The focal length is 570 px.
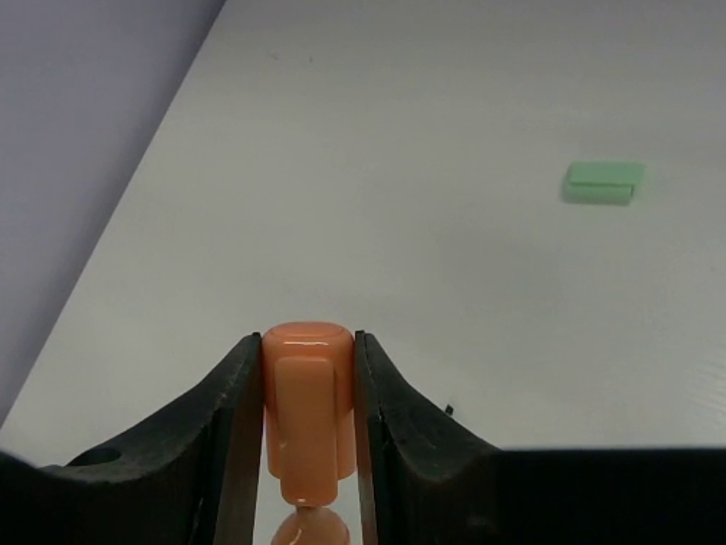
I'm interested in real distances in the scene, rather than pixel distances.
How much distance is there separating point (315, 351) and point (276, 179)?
39.1cm

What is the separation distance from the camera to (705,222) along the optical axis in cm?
32.8

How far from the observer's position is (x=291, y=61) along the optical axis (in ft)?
1.83

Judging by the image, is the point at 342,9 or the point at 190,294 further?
the point at 342,9

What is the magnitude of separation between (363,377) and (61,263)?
57.9cm

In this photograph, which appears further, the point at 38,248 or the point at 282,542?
the point at 38,248

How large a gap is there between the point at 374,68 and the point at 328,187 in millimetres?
119

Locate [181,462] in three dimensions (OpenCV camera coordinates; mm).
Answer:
(-23, 24, 71)

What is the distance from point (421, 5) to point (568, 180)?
0.24 m

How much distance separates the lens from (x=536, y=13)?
17.32 inches

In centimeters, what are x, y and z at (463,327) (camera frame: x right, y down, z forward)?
(6.4, 3.5, 36.9)

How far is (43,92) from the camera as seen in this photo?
539mm

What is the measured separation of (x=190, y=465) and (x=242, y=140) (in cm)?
50.8

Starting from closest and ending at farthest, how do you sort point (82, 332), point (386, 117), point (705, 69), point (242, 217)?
point (705, 69) → point (386, 117) → point (242, 217) → point (82, 332)

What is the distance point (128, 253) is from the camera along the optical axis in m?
0.56

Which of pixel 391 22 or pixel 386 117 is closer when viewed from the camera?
pixel 386 117

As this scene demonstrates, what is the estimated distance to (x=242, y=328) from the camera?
454 millimetres

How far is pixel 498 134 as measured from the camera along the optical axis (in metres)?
0.41

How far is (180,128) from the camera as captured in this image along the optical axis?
60.5cm

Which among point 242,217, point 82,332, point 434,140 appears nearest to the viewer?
point 434,140

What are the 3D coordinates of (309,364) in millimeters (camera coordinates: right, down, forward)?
(-12, 21, 130)

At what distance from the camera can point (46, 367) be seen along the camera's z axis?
1.826ft

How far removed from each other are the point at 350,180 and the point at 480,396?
0.672ft
